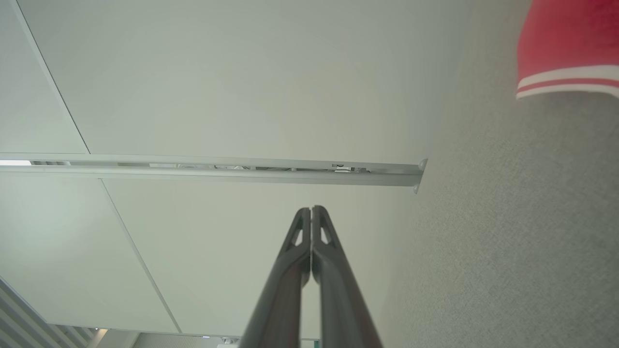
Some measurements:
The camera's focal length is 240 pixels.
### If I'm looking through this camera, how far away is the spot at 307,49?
Estimated at 0.551 meters.

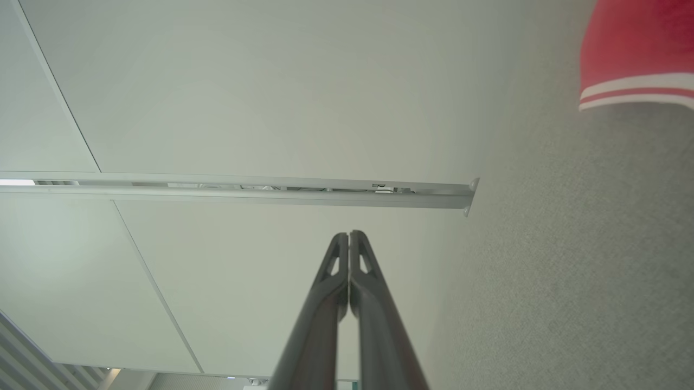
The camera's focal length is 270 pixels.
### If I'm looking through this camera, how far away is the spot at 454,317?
Estimated at 0.462 meters.

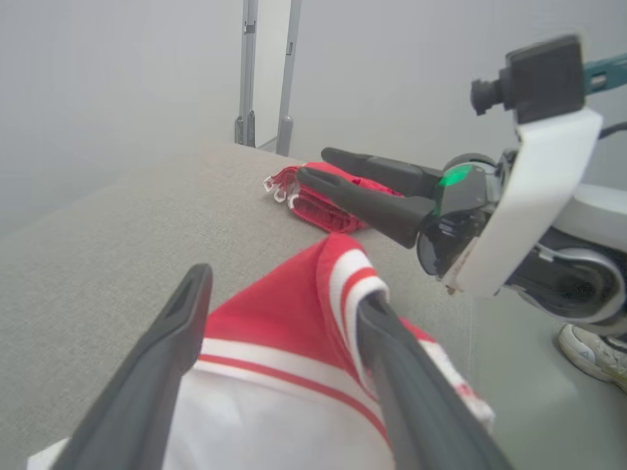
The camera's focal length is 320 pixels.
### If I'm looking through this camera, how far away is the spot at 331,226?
Estimated at 0.389 meters.

